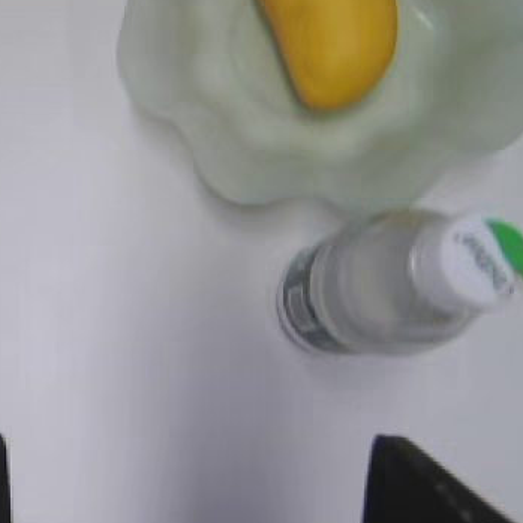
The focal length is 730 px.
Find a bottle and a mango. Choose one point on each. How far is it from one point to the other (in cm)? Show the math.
Bottle: at (394, 286), depth ~ 25.2 cm
Mango: at (330, 9), depth ~ 34.3 cm
Difference in the image plane ~ 12.9 cm
Depth difference = 34.3 - 25.2 = 9.1 cm
Distance = sqrt(difference in the image plane**2 + depth difference**2) = sqrt(12.9**2 + 9.1**2) = 15.8 cm
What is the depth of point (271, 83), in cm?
38.8
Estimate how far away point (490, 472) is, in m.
0.38
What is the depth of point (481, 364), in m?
0.38
